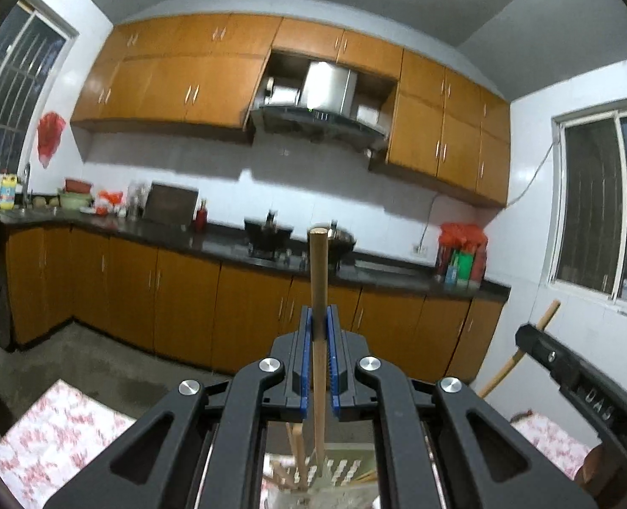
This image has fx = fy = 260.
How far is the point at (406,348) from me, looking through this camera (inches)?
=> 59.6 inches, roughly.
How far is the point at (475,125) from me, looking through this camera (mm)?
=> Approximately 1574 millimeters.
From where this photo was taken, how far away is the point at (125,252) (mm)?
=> It's about 1245 millimeters away.
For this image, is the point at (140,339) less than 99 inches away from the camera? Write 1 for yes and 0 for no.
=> 1
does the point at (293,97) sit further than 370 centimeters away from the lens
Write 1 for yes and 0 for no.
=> 0
